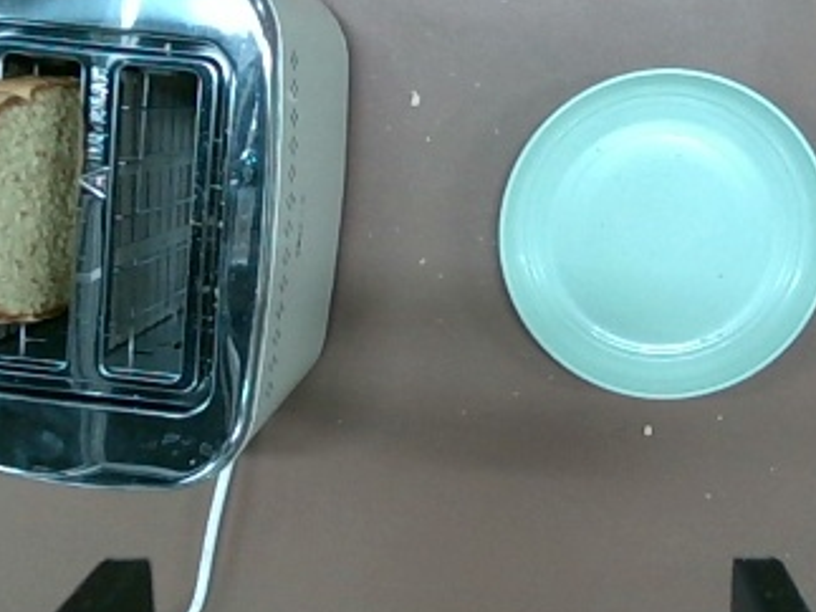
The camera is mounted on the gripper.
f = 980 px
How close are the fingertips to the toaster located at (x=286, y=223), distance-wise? 312 mm
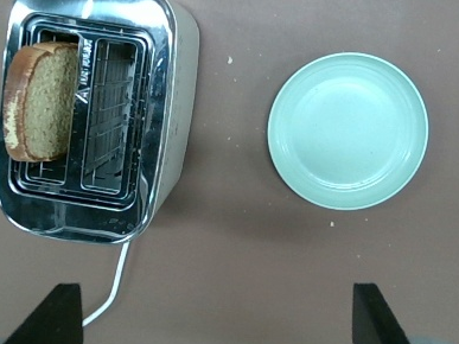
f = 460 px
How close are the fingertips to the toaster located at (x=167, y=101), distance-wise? 269 mm
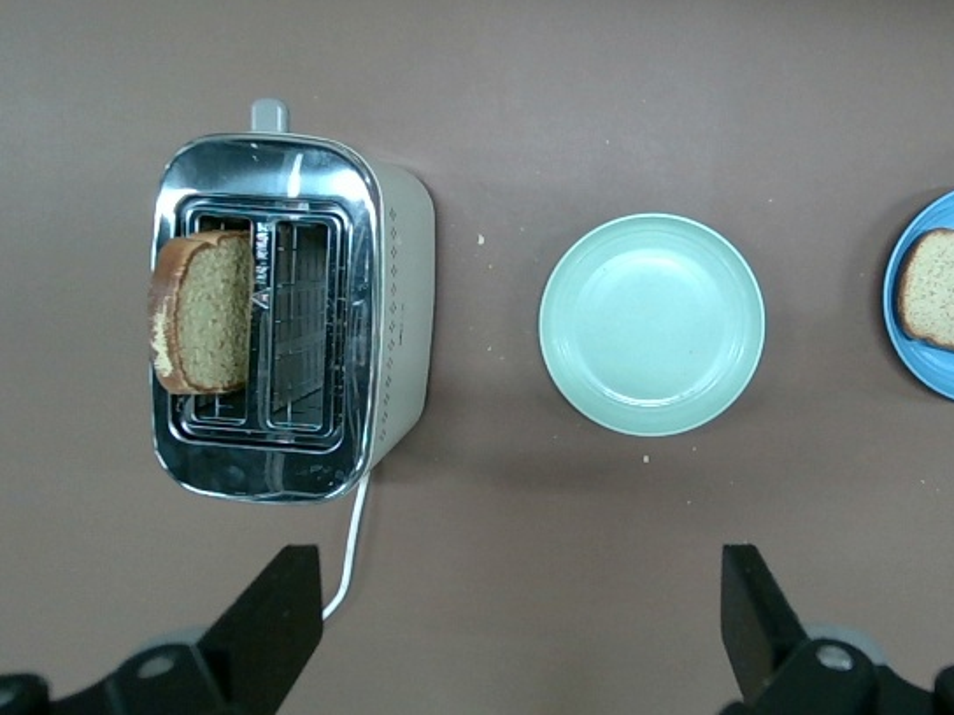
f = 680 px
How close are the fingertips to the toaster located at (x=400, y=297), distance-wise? 360 mm
